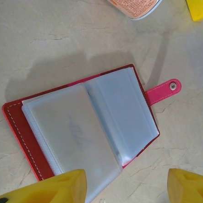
Report fingertip-to-pocket at (x=123, y=115) range.
(a) 23.3 centimetres
(b) 11.0 centimetres
(c) 2.5 centimetres
(d) 5.2 centimetres

b

